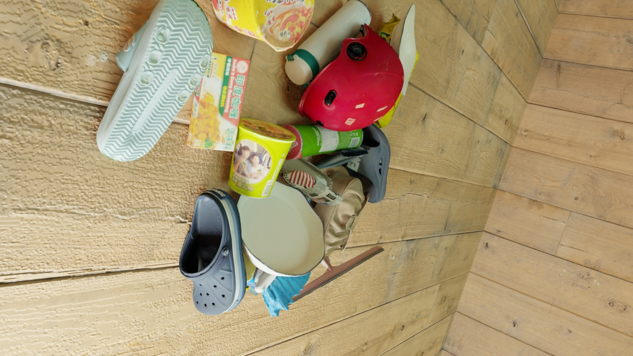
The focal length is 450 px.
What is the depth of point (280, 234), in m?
0.86
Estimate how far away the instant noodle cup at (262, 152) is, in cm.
82.3
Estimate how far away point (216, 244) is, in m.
0.75
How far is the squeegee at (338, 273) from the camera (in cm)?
111.0
